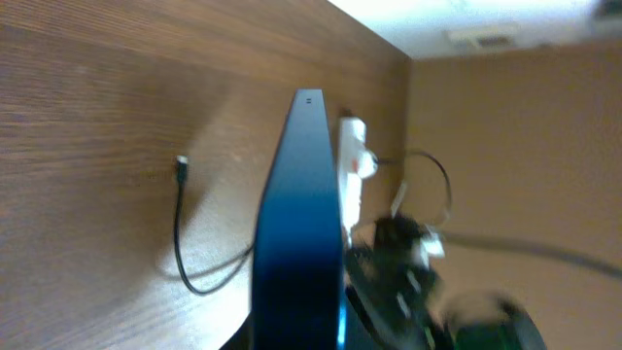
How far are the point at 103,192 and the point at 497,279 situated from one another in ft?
3.00

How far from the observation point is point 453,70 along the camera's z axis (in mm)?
857

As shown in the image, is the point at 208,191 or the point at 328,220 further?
the point at 208,191

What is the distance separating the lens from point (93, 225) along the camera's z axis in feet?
0.87

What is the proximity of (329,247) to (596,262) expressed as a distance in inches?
36.52

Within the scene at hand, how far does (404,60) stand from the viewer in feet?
2.85

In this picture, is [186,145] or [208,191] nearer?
[186,145]

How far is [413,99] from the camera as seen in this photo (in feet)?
3.02

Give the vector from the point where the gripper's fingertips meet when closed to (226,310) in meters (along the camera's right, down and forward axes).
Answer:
(-0.108, 0.140, 0.311)

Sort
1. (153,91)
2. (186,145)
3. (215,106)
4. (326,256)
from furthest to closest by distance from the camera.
(215,106), (186,145), (153,91), (326,256)

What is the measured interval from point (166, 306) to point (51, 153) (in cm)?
18.8

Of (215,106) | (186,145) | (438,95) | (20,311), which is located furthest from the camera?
(438,95)

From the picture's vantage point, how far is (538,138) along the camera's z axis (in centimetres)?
75.6

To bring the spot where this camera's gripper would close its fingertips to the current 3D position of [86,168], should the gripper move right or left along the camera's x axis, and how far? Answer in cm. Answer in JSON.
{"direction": "left", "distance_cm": 18.4}

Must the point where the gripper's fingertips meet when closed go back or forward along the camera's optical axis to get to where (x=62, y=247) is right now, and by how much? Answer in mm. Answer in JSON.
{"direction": "forward", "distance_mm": 153}

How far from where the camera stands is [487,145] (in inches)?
32.26

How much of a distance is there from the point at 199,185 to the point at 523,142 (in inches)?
30.71

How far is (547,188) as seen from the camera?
2.467 feet

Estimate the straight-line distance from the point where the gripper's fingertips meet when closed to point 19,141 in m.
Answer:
0.25

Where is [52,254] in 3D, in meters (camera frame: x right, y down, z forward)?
(-0.202, 0.061, 0.244)

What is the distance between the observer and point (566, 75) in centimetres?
72.3

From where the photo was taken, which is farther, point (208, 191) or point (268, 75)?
point (268, 75)

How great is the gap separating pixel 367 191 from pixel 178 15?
54.3 centimetres

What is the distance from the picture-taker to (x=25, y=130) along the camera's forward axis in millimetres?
223

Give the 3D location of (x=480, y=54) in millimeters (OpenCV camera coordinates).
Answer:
(441, -315, 817)

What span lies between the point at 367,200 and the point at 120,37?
0.59 meters

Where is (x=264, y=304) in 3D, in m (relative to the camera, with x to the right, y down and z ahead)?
(-0.010, 0.026, 0.064)
